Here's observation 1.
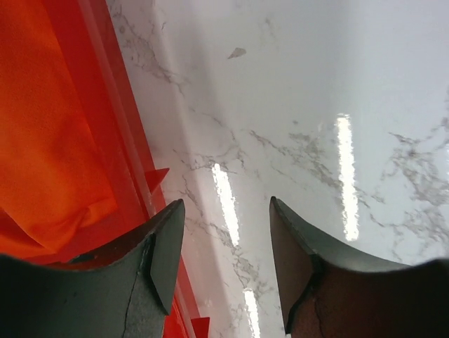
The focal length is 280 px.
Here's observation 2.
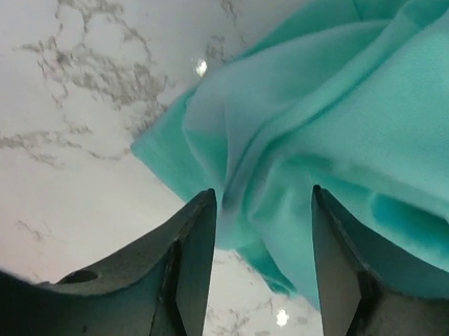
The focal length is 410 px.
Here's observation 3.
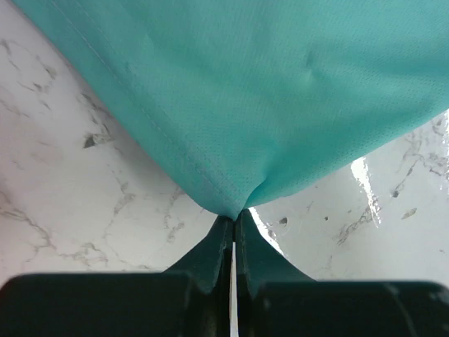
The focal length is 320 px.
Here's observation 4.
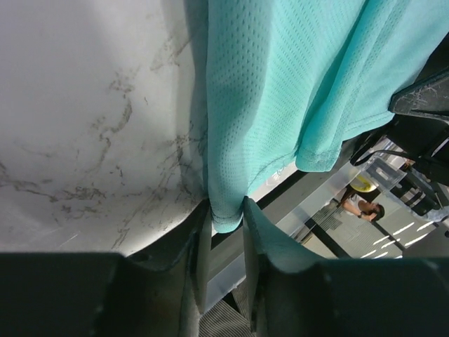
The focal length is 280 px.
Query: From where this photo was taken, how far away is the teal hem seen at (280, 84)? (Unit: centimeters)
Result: 10.6 centimeters.
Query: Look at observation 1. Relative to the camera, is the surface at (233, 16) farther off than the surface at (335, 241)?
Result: Yes.
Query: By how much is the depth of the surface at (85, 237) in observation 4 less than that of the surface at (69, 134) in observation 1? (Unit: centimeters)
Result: 6.6 centimeters.
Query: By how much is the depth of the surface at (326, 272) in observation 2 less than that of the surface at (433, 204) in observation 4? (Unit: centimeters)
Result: 74.8 centimeters.
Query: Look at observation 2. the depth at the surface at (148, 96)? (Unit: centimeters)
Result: 22.3 centimeters.
